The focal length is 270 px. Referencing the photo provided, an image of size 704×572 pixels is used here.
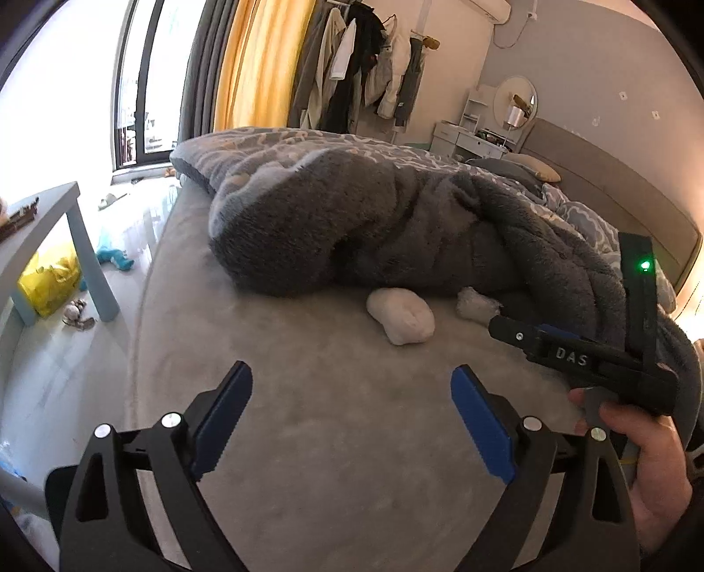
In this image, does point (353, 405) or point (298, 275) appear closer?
point (353, 405)

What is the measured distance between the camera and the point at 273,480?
0.443ft

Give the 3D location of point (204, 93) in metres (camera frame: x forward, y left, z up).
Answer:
(1.127, 0.883, 1.204)

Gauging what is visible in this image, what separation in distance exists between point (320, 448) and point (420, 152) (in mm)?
1204

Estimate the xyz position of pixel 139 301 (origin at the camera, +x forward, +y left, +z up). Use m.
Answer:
(0.246, 0.246, -0.010)

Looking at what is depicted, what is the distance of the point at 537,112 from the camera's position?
1382 mm

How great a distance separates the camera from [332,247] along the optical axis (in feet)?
0.772

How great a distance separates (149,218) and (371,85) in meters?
1.640

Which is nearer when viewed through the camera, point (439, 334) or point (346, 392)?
point (346, 392)

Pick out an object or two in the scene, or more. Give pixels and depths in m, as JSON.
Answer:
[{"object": "bed", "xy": [335, 418], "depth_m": 0.184}]

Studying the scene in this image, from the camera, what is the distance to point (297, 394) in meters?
0.191

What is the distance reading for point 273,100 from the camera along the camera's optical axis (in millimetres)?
1337

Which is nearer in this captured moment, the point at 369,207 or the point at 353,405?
the point at 353,405

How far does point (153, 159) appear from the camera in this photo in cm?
150.7

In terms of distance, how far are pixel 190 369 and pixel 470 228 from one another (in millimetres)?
346

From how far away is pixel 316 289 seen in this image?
295 millimetres

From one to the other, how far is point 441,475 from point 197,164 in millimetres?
575

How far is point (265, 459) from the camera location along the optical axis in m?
0.145
